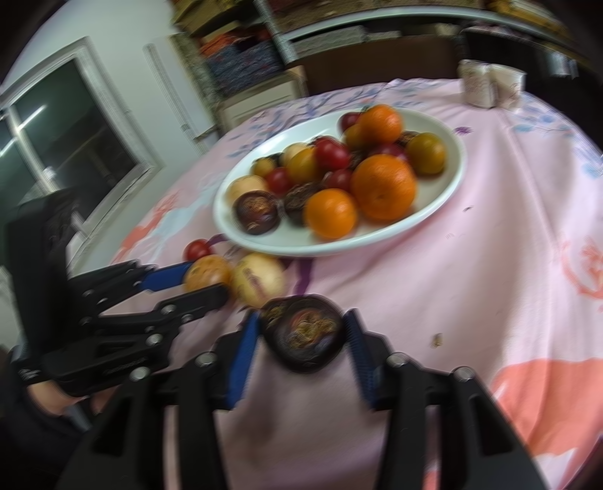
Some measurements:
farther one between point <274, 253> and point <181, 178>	Point <181, 178>.
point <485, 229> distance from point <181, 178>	0.574 m.
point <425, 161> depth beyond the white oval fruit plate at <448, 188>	0.036 m.
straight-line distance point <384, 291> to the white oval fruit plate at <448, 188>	0.081 m.
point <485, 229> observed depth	0.132 m.
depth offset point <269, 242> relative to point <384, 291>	0.056 m.
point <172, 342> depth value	0.109 m.
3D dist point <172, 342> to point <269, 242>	0.113 m.
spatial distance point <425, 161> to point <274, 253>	0.143 m.
